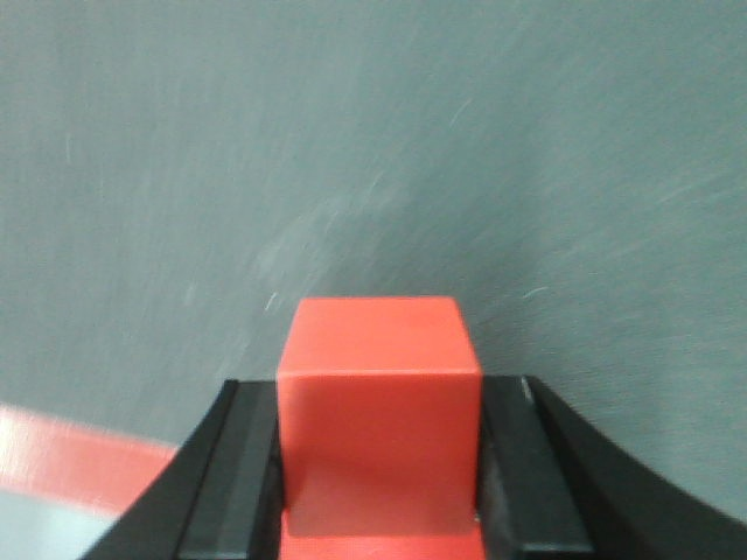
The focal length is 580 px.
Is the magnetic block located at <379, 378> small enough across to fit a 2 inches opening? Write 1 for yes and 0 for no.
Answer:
1
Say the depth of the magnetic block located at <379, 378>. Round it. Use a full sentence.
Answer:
The depth of the magnetic block located at <379, 378> is 4 inches.
